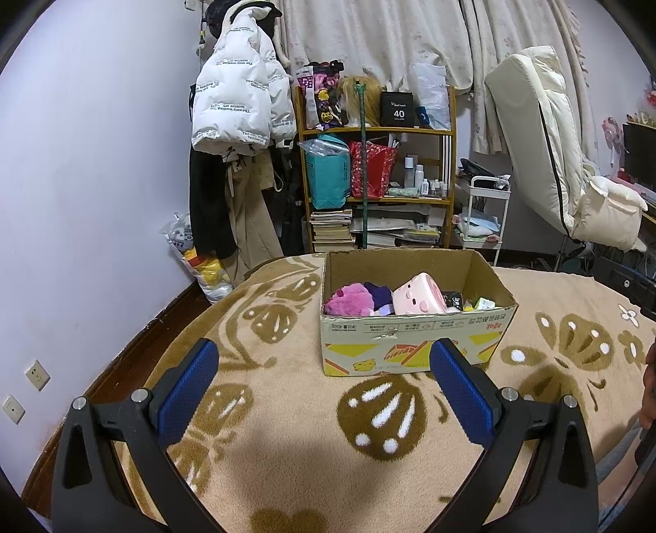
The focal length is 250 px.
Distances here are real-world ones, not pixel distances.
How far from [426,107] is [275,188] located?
2.629 feet

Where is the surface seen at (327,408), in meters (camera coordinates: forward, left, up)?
(0.274, -0.003, -0.170)

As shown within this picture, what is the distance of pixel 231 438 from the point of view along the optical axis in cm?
23.6

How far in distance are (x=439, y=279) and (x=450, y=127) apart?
878mm

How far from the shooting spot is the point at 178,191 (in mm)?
1032

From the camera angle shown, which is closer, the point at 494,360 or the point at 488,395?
the point at 488,395

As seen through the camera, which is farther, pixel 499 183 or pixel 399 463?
pixel 499 183

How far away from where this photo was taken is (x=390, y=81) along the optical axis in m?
0.933

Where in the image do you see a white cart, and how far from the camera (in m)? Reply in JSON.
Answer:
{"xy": [484, 213], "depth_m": 1.042}

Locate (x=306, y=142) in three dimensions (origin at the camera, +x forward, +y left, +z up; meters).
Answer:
(0.991, 0.078, 0.536)

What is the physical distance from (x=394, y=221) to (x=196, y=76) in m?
1.333

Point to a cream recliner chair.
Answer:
[550,144]

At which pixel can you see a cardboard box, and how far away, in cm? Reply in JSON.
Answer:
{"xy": [414, 349], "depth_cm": 27.7}

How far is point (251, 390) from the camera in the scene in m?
0.302

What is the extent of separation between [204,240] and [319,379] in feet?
2.928

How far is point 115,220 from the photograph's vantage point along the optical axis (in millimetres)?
736

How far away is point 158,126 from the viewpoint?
83.1 cm

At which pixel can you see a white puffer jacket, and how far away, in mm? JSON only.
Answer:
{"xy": [234, 94], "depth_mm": 653}

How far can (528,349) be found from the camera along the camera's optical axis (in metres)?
0.298

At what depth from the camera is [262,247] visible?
1179mm

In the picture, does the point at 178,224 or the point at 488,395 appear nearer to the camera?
the point at 488,395

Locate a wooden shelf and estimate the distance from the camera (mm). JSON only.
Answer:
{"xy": [377, 129], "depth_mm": 951}

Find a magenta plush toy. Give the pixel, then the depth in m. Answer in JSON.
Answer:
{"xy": [349, 301], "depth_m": 0.269}
